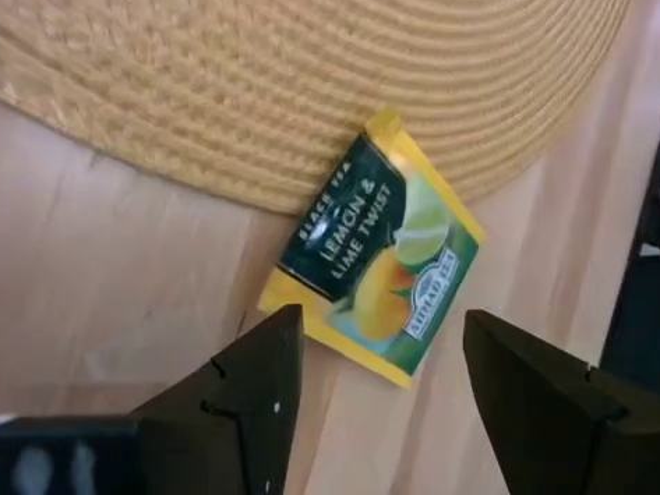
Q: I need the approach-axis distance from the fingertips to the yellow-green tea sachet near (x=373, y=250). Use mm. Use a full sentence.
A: The approach depth from the fingertips to the yellow-green tea sachet near (x=373, y=250) is about 26 mm.
